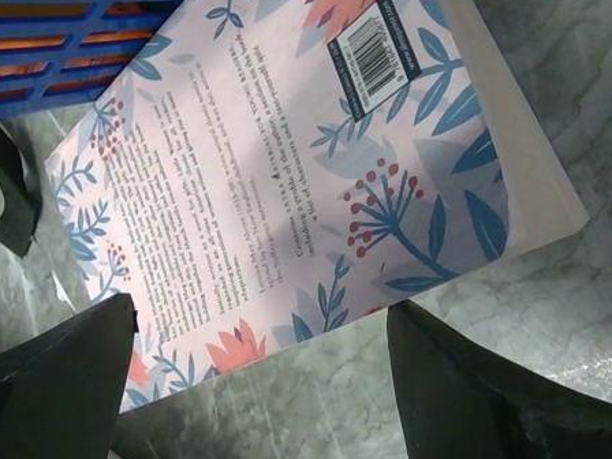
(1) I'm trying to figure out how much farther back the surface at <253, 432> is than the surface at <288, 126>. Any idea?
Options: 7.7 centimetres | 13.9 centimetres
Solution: 7.7 centimetres
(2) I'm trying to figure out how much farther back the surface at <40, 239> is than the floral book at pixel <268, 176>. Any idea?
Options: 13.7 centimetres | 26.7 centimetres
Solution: 13.7 centimetres
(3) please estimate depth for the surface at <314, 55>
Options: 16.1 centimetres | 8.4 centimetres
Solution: 16.1 centimetres
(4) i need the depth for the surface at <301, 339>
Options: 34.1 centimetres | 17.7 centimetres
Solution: 17.7 centimetres
